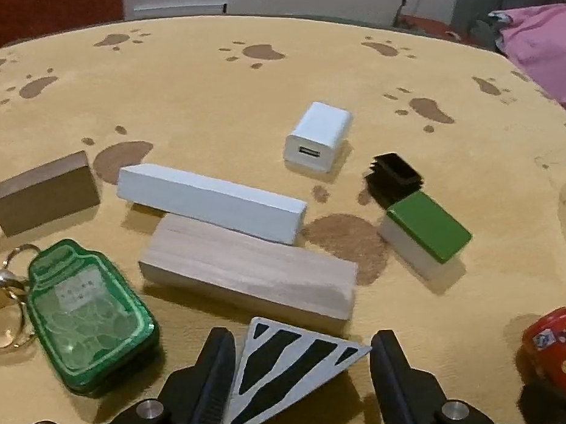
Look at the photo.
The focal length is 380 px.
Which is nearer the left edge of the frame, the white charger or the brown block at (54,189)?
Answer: the brown block
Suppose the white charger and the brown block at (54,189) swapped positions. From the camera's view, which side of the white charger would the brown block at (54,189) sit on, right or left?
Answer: right
